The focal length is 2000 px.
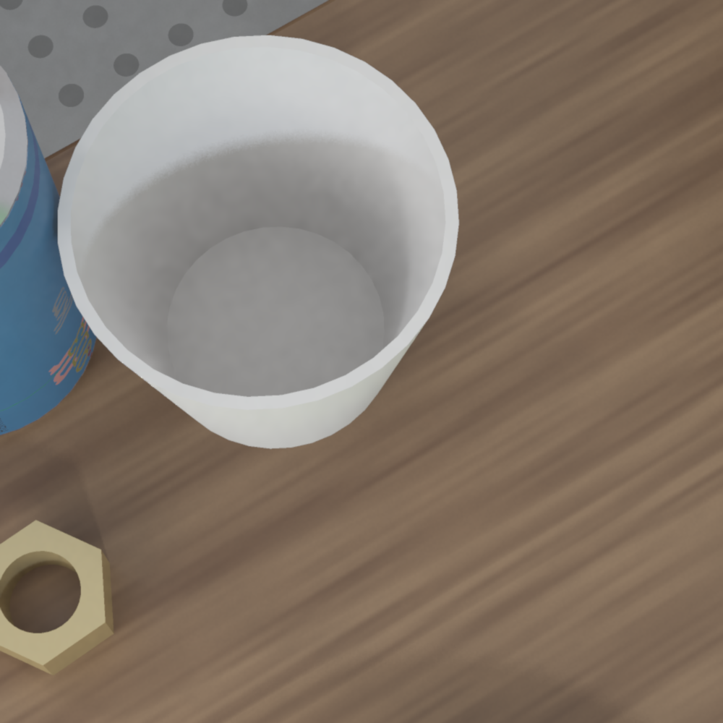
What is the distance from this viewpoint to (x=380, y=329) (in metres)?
0.53

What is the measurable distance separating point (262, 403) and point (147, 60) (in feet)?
2.82

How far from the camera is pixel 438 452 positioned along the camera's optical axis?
1.730 ft

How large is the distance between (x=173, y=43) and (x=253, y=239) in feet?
2.49

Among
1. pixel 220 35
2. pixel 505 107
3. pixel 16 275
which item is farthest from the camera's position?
pixel 220 35

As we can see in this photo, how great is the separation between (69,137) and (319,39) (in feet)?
2.35

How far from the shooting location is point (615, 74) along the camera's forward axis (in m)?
0.56

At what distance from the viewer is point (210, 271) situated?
0.54m

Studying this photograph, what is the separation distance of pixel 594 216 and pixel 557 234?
0.01 m

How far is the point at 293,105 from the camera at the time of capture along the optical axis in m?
0.49

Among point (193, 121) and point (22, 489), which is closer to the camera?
point (193, 121)

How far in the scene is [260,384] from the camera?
52.9cm

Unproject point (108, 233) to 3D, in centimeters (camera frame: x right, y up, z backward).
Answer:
(-6.1, 3.1, -48.4)

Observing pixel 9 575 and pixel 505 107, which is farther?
pixel 505 107

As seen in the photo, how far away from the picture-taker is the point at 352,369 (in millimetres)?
530

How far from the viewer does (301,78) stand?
47.9 centimetres

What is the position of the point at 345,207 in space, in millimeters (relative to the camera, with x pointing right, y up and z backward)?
(-4, 40, -522)
